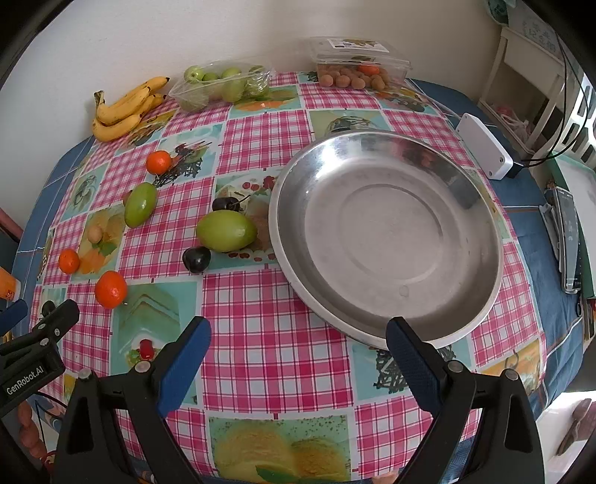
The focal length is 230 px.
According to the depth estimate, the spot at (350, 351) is 16.6 cm from the camera.
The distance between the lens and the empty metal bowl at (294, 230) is 20.1 cm.
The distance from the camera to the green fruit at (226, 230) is 18.3 cm.
